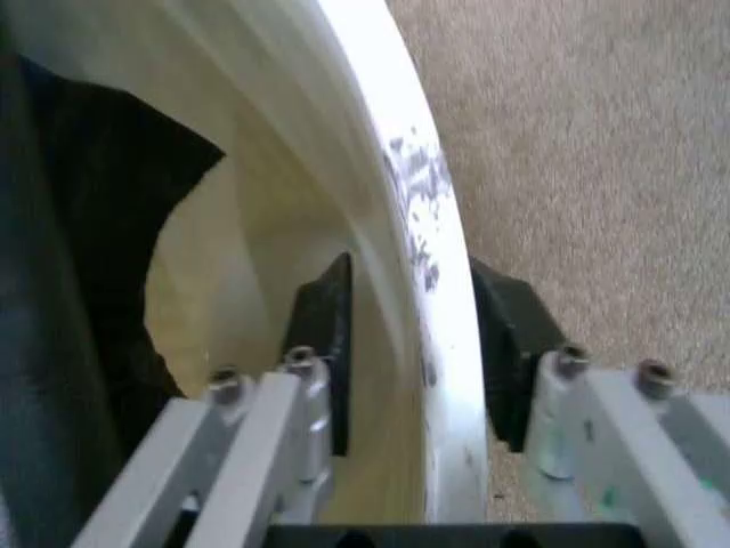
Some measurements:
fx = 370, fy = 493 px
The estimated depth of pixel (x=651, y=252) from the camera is 0.305 metres.
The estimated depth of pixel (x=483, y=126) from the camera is 0.335 metres.
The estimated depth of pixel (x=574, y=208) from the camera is 0.318 metres.
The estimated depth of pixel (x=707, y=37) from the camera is 0.308 metres.
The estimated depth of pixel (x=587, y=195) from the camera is 0.317 metres.
